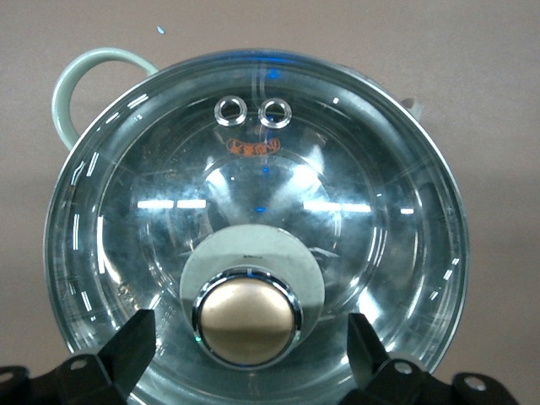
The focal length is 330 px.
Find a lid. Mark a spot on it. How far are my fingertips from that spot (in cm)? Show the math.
Where the fingertips would meet: at (252, 329), depth ≈ 16.4 cm
Lid: at (265, 179), depth ≈ 20.6 cm
Ahead = object depth - fingertip depth = 20.6 - 16.4 = 4.2 cm
Right of the fingertips ≈ 0.6 cm
Down from the fingertips ≈ -7.9 cm
Total distance = sqrt(ahead^2 + right^2 + down^2) = sqrt(4.2^2 + 0.6^2 + (-7.9)^2) = 9.0 cm
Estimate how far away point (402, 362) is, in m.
0.107
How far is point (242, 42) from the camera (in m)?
0.290
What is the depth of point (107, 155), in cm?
18.5
